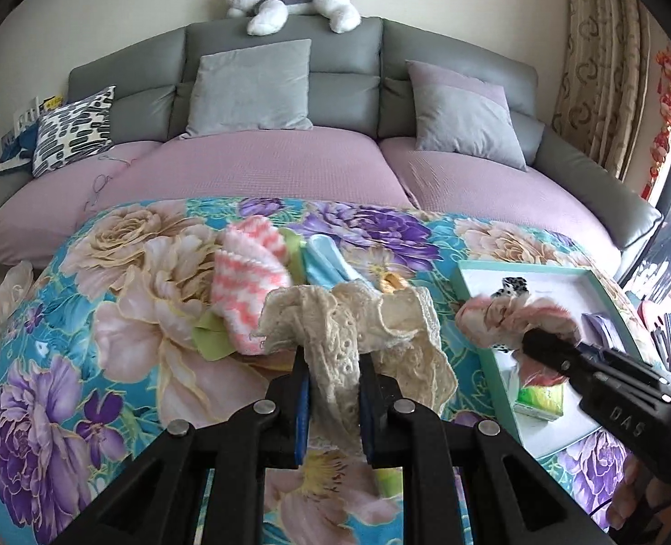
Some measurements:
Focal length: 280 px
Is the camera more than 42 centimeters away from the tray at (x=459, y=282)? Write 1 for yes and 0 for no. 0
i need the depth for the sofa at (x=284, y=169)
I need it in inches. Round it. Estimated at 21 inches.
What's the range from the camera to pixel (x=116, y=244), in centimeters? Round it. I'd say 31 centimeters.
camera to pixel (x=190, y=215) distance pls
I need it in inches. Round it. 15 inches or so.
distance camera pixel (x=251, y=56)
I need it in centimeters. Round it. About 69 centimeters from the camera.
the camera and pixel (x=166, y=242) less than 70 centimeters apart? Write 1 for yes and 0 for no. 1
